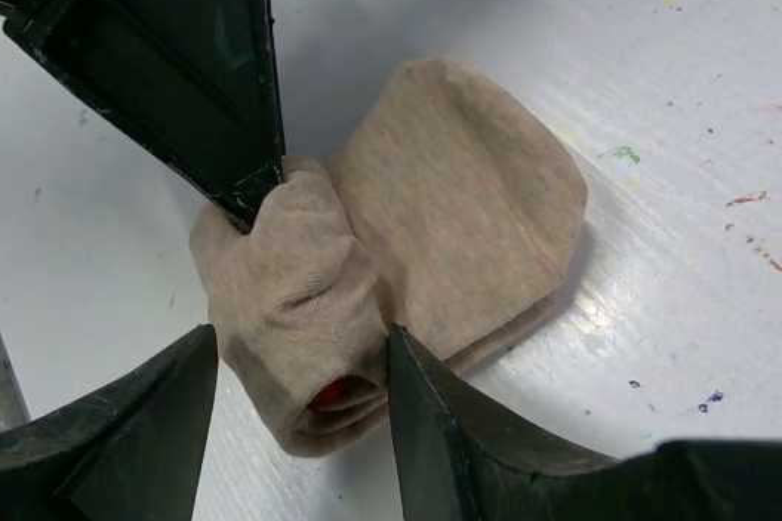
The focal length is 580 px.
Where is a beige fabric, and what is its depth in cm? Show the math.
Pixel: (442, 228)
Edge pixels: (232, 366), (552, 137)
Size in the image = √((552 − 232)² + (366 − 137)²) = 393 px
Real size ≈ 10.6 cm
Depth = focal length × real size / size in the image = 580 × 10.6 / 393 = 15.6 cm
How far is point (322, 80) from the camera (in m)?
0.216
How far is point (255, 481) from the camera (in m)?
0.178
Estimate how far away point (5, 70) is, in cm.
31.6
